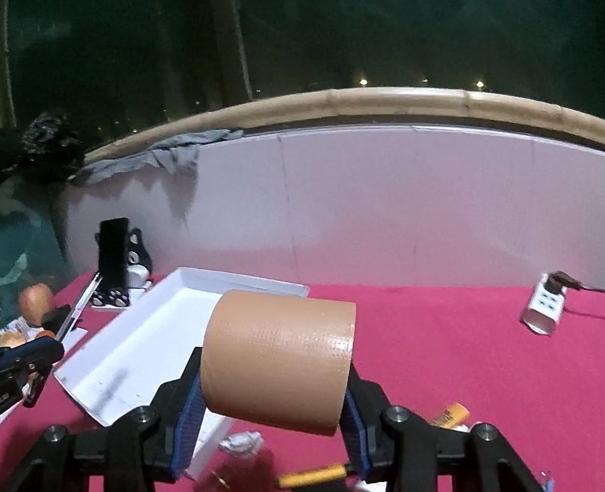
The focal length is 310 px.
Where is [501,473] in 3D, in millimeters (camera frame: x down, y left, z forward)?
(53, -51, 49)

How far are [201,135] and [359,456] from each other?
50.3cm

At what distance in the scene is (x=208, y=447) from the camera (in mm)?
236

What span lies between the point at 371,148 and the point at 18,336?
67.6 centimetres

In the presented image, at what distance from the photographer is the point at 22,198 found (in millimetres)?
463

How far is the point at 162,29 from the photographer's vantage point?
538mm

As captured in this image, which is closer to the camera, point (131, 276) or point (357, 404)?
point (357, 404)

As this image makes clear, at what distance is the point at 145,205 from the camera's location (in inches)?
20.99

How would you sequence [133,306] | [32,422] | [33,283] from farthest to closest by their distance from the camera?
1. [33,283]
2. [133,306]
3. [32,422]

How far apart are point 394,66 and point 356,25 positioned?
11.6cm

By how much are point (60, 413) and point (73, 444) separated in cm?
38.3

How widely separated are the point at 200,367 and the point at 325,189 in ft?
1.281

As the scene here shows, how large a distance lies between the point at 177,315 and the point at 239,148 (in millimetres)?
284

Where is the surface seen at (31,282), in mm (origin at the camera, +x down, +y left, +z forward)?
(66, 585, 482)

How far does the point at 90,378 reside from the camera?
13.28 inches

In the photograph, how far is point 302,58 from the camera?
0.555m

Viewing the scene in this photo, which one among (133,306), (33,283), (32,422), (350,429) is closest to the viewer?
(350,429)

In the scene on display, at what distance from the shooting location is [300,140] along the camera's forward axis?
0.434 metres

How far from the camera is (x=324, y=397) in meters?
0.088

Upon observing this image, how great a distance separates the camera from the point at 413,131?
1.296ft

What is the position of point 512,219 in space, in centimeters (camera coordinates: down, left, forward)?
(-4.8, -32.9, 40.4)

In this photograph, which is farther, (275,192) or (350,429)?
(275,192)

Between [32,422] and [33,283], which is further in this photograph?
[33,283]
